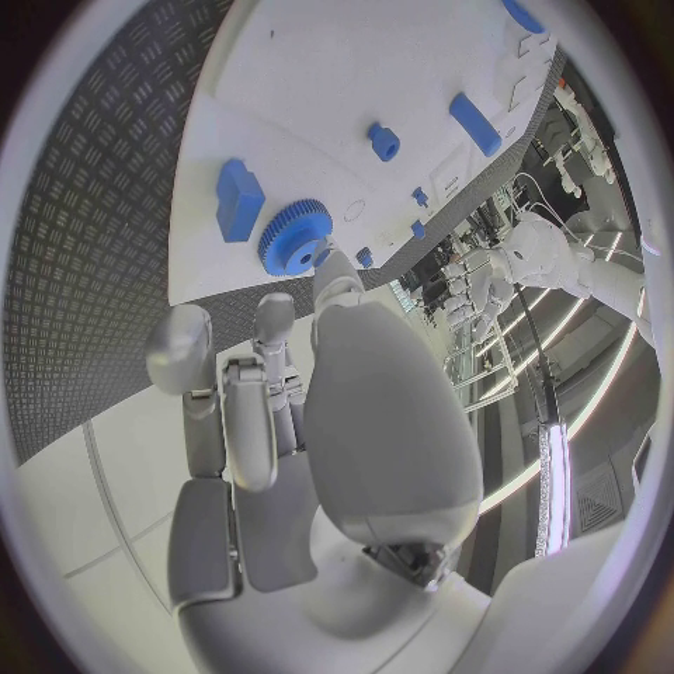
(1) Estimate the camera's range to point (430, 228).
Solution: Approximately 37.8 centimeters
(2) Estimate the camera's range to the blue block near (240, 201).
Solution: Approximately 5.9 centimeters
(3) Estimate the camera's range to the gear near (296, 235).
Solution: Approximately 11.9 centimeters
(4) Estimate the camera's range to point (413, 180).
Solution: Approximately 16.3 centimeters
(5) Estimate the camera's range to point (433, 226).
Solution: Approximately 37.8 centimeters
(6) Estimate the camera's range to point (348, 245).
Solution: Approximately 21.6 centimeters
